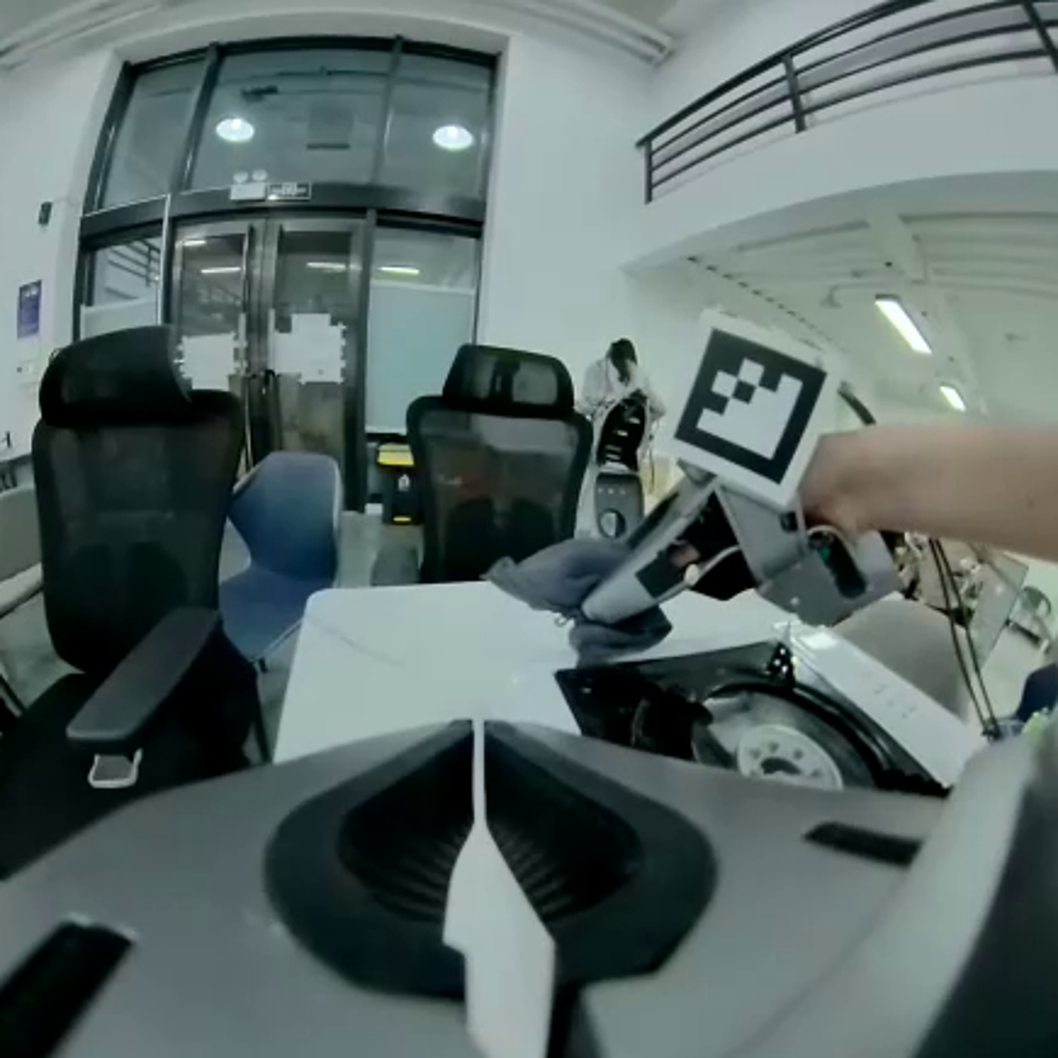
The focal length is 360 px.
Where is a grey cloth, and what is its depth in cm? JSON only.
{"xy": [558, 580], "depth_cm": 23.5}
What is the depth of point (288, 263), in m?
2.25
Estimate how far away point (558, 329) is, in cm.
269.7
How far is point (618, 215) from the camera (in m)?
2.40
